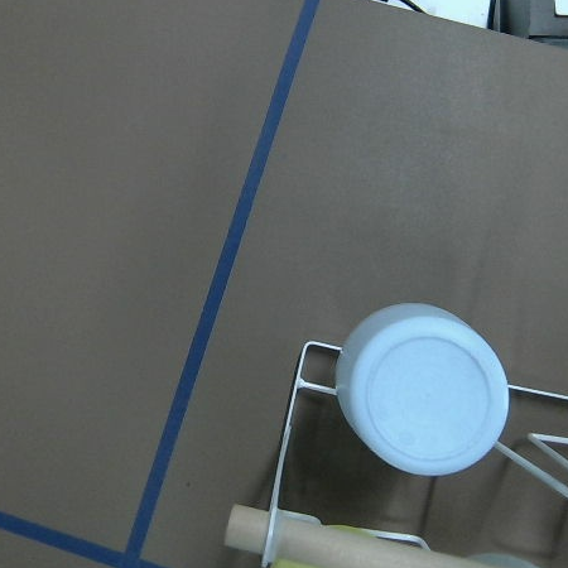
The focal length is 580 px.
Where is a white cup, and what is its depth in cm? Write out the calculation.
Location: (422, 384)
Edge pixels: (366, 444), (478, 333)
Size in pixels = sqrt((478 - 366)^2 + (444 - 333)^2) = 158 px
Real size: about 5.8 cm
Depth = focal length * real size / size in pixels = 580 * 5.8 / 158 = 21.3 cm
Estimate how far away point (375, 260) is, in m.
0.380
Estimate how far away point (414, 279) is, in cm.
37.8
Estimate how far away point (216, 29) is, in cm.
40.4
